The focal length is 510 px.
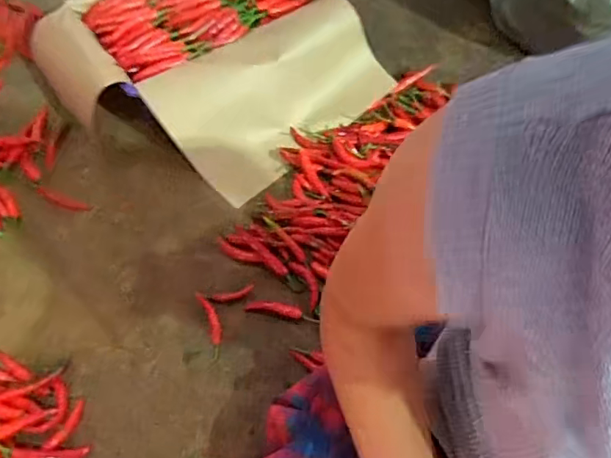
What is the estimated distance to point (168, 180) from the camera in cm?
98.1

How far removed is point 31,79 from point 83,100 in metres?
0.26

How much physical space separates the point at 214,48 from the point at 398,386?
851 mm

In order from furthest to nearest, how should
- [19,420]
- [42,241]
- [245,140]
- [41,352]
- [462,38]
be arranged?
1. [462,38]
2. [245,140]
3. [42,241]
4. [41,352]
5. [19,420]

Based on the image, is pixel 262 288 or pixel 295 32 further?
pixel 295 32

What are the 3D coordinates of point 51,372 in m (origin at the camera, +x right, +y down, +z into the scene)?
(-0.392, 0.221, 0.785)

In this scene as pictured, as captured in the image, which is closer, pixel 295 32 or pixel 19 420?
pixel 19 420

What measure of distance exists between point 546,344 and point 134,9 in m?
1.13

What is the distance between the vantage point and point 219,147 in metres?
1.01

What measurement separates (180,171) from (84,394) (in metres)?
0.43

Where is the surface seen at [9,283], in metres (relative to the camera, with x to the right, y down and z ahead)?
(-0.513, 0.095, 0.880)

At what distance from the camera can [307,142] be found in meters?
1.04

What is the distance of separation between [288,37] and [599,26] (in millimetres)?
628

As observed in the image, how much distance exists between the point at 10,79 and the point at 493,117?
4.050 feet

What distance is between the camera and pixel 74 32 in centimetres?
94.4

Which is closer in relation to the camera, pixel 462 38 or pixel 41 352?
pixel 41 352

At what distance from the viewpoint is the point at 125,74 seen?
98.2 cm

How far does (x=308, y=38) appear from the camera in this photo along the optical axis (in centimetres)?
105.9

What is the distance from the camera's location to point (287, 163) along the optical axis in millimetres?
1030

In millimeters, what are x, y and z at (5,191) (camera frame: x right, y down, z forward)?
(-572, -71, 969)

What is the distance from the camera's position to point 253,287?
86.0cm

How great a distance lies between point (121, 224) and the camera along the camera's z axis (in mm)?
948

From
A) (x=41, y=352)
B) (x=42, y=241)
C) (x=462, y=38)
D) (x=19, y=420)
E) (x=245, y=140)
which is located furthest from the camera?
(x=462, y=38)
